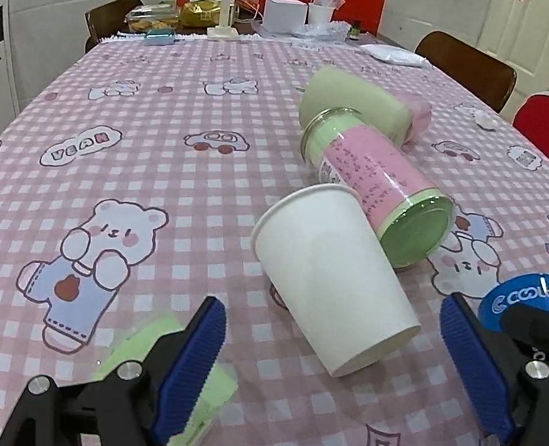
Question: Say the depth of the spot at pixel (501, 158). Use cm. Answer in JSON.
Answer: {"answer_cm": 40.6}

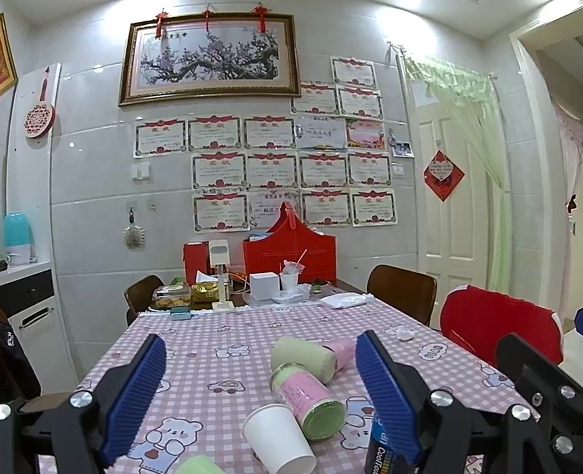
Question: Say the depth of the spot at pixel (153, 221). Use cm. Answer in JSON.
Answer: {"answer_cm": 141.0}

